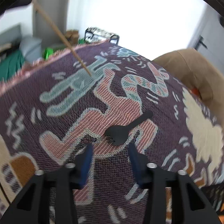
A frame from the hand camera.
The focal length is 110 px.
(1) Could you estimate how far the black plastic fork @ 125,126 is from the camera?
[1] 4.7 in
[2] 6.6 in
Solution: 2
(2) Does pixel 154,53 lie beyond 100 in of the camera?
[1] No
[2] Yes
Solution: 1
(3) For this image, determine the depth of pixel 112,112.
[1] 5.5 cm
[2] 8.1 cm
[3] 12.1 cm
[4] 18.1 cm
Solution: 4
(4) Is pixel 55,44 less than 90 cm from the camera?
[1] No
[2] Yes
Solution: 1
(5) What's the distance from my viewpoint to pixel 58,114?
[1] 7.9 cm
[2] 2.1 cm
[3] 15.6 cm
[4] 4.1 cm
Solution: 3
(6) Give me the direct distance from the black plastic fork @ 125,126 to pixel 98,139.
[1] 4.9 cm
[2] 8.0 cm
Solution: 1
